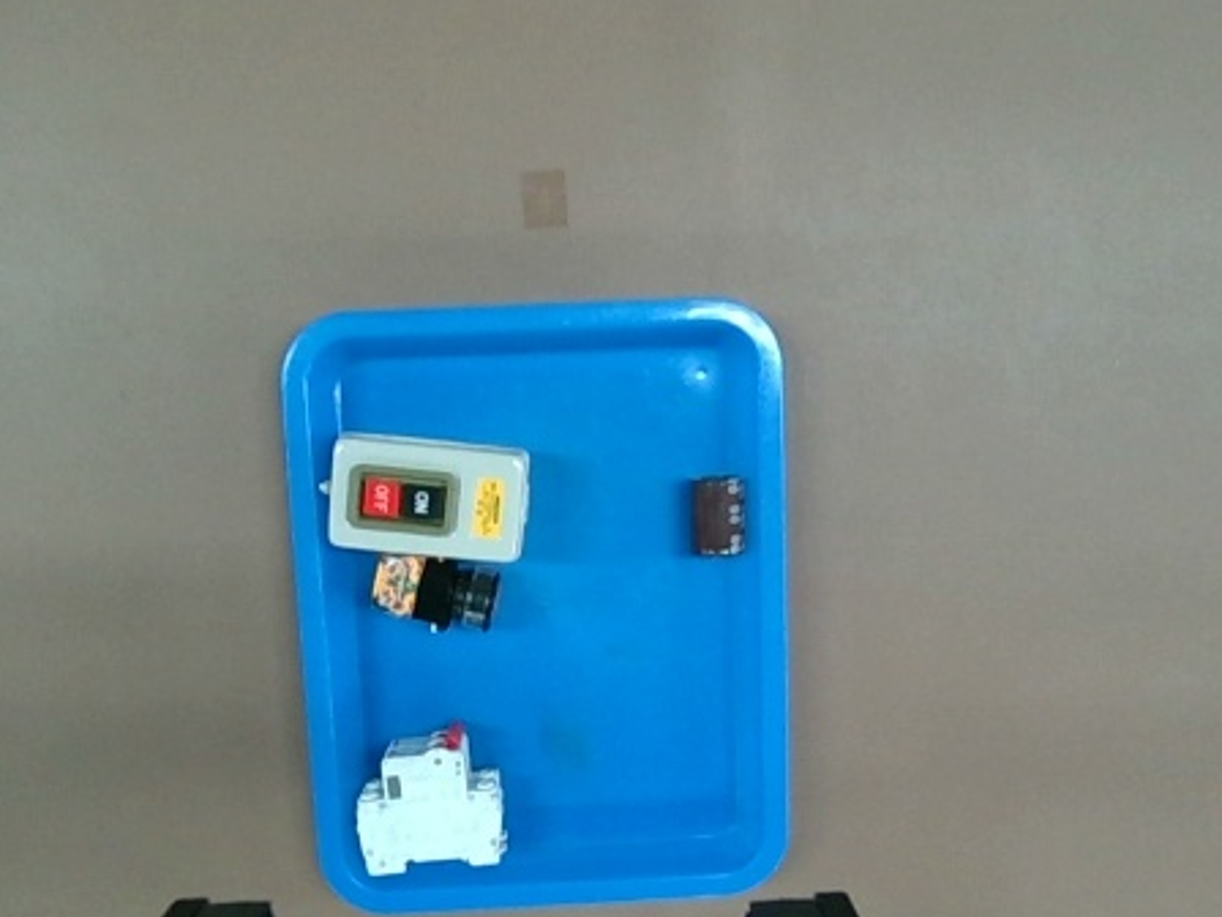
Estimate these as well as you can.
[INFO] depth reading for the blue tray near (620,691): 610 millimetres.
[INFO] the blue tray near (620,691) width across: 264 millimetres.
